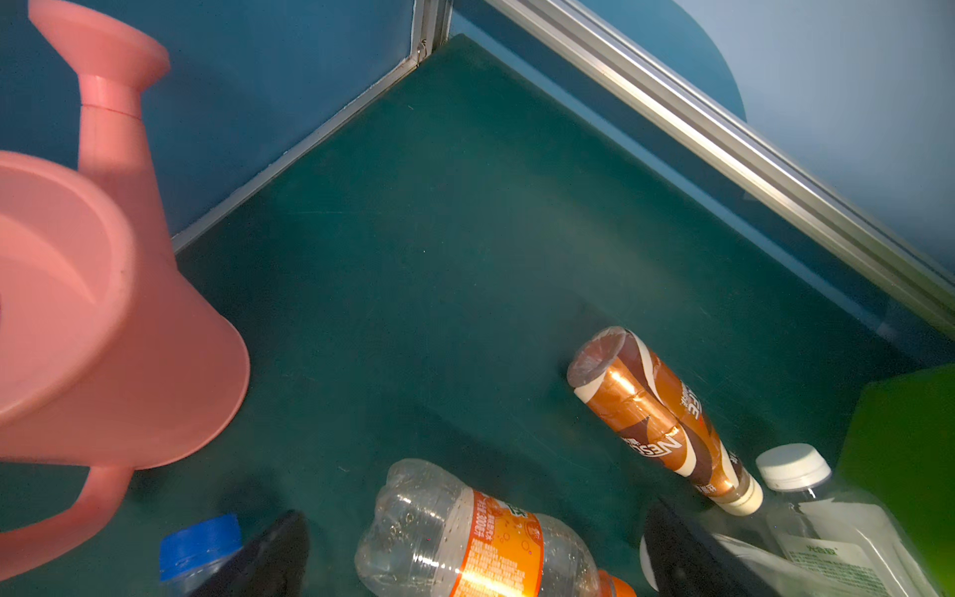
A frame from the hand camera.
Prompt: In the gripper frame, what's the up/down move from the current aim to the pink watering can in centimeters?
Response: up by 2.7cm

Prompt: Check the distance from my fingertips to the blue cap. Answer in centimeters.
Response: about 13.9cm

Prompt: With 2.6cm more along my pointing direction, would I still be short of the pink watering can? Write 1 for yes and 0 for no.
Response: 1

